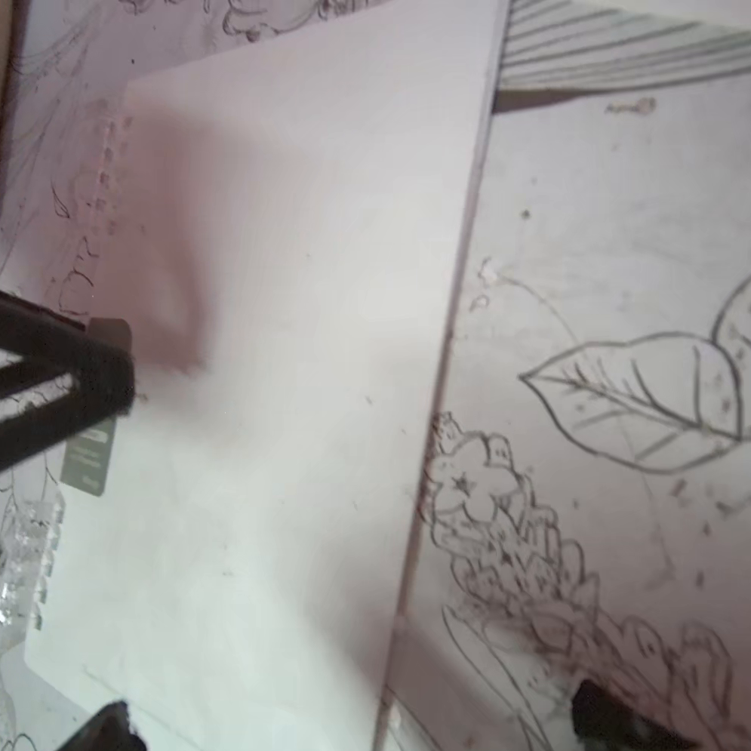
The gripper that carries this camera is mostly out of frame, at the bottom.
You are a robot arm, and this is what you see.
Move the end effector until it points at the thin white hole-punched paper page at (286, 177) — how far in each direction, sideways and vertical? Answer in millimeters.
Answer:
Jog 23 mm to the left and 86 mm up.
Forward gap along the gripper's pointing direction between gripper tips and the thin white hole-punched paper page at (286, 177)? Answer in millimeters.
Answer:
115 mm along the approach axis.
